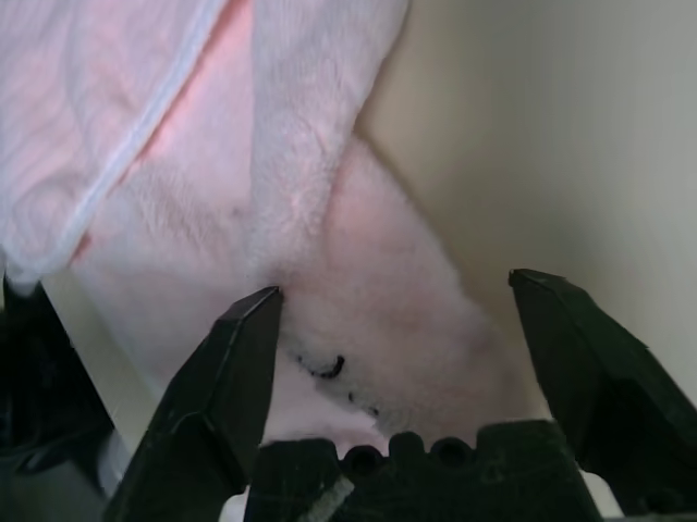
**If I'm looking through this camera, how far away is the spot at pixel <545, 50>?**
0.130 m

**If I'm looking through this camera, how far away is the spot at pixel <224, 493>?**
0.082 m

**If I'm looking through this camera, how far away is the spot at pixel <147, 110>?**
0.185 m

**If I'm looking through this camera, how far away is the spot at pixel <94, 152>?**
0.200 m

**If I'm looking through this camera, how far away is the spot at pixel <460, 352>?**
0.133 m

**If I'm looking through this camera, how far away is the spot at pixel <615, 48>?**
0.123 m

